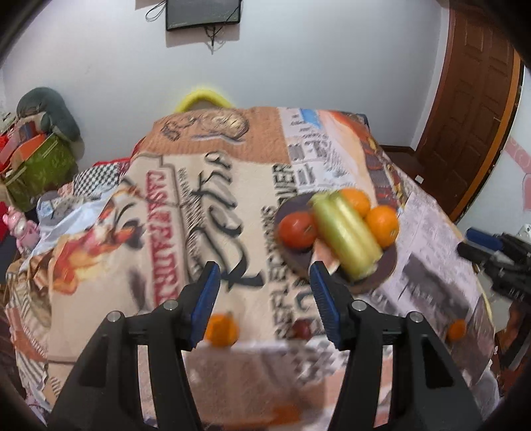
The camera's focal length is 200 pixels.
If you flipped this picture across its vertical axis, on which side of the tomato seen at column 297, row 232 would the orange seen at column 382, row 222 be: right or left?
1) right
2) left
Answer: 2
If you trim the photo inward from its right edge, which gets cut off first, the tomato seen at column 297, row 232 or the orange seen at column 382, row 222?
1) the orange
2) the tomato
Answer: 1
